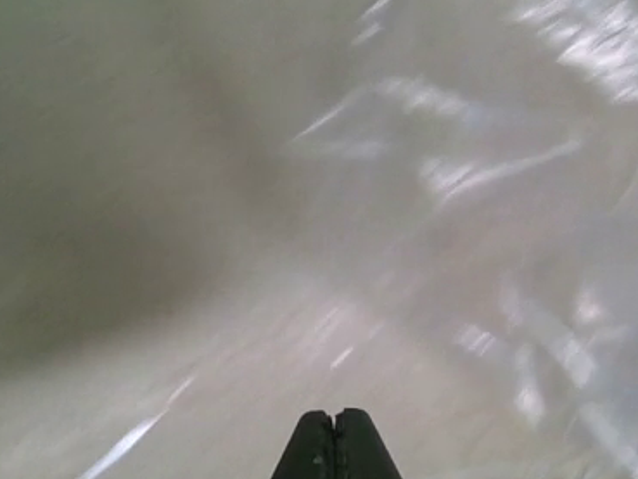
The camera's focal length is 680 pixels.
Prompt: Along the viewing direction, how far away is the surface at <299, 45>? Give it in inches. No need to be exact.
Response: 5 in

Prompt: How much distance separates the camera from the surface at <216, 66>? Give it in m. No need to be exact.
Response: 0.12 m

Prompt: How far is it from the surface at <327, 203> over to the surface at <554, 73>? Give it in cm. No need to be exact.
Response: 6 cm

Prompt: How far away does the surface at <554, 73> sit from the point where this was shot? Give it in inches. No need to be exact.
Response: 6 in

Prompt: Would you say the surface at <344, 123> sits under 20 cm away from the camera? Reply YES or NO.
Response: YES

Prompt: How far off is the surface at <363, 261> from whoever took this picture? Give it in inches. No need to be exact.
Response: 6 in

